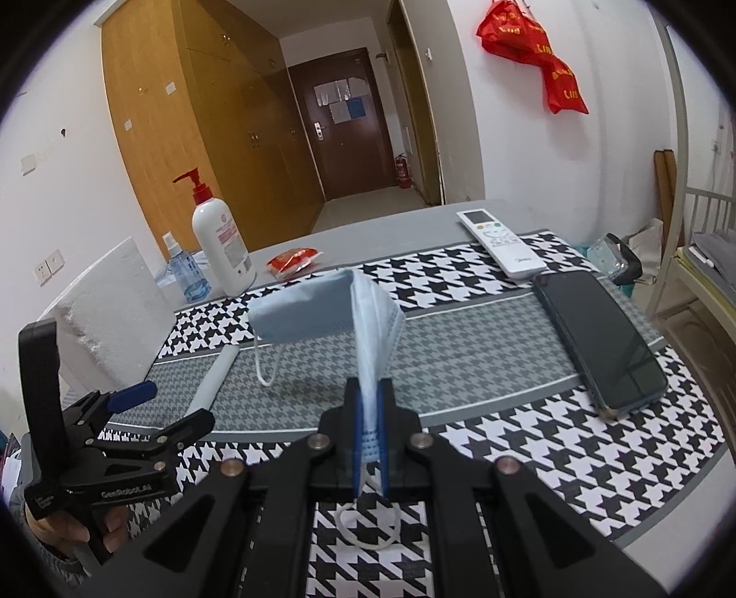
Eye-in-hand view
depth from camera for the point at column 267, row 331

17.5 centimetres

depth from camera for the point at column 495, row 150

101.1 centimetres

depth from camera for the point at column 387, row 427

8.7 centimetres

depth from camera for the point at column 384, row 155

332.4 centimetres

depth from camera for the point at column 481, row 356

20.7 centimetres

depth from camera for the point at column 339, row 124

304.9 centimetres

